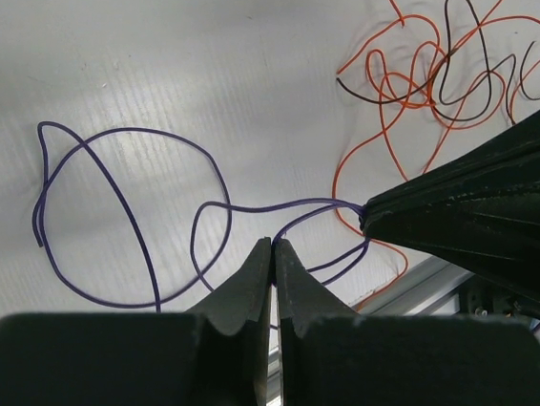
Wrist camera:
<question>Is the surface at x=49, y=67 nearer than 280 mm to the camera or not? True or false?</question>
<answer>True.</answer>
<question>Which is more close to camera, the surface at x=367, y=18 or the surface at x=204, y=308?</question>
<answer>The surface at x=204, y=308 is nearer.</answer>
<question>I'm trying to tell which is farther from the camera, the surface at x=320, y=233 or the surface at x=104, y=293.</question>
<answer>That's the surface at x=320, y=233.</answer>
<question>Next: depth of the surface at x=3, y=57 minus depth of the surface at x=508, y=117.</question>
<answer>Roughly -203 mm.</answer>
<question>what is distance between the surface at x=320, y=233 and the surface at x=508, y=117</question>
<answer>It comes to 254 mm.</answer>
